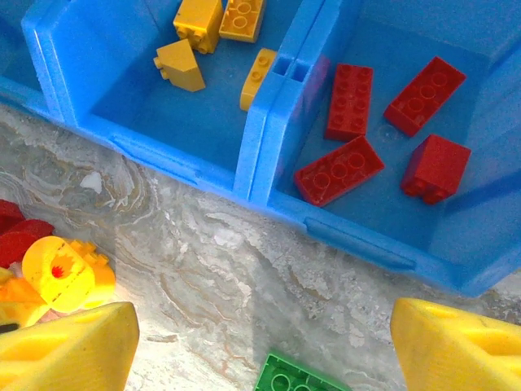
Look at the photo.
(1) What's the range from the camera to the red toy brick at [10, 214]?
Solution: 26.3 centimeters
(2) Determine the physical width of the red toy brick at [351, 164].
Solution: 3.3 centimeters
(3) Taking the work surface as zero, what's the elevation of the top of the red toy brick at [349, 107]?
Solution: 2.7 centimeters
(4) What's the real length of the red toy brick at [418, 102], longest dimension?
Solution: 6.8 centimeters
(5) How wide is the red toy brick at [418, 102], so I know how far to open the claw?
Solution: 3.2 centimeters
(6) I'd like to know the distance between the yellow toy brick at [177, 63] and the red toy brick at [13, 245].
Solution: 19.5 centimeters
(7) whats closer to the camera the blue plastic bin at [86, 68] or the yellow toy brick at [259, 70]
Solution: The blue plastic bin
